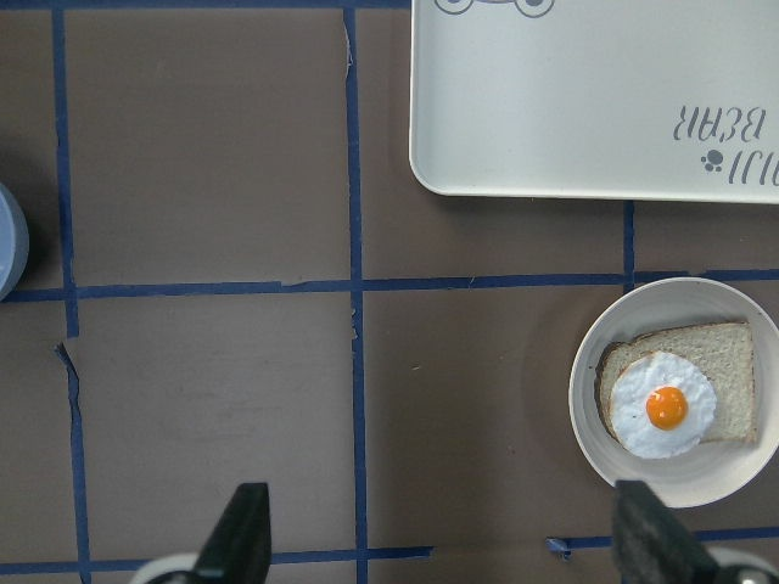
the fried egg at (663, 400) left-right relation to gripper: Right
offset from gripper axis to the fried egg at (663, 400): Right 21.1 centimeters, down 6.6 centimeters
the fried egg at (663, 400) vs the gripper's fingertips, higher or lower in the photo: Higher
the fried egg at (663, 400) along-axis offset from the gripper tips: 30.6 centimeters
